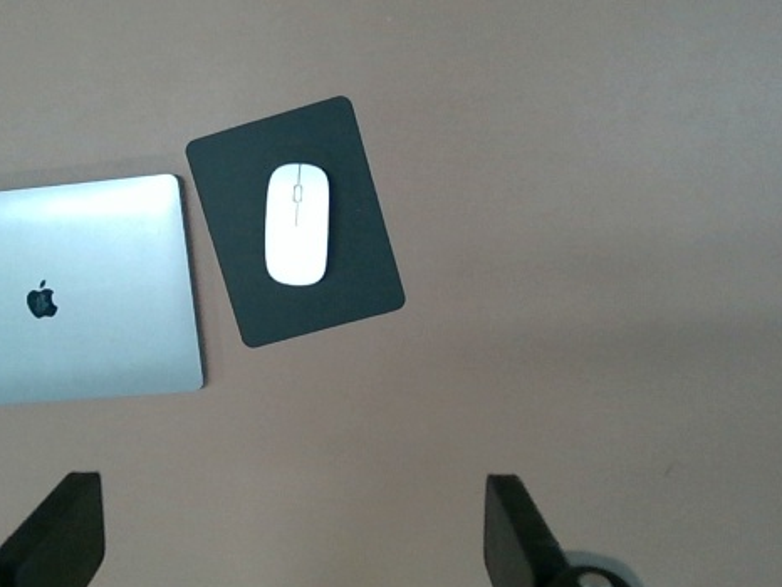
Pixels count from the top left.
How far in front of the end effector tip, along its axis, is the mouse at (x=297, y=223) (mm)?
It's 442 mm.
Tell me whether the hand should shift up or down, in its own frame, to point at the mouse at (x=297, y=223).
It's up.
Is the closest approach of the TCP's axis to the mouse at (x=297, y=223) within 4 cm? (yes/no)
No.
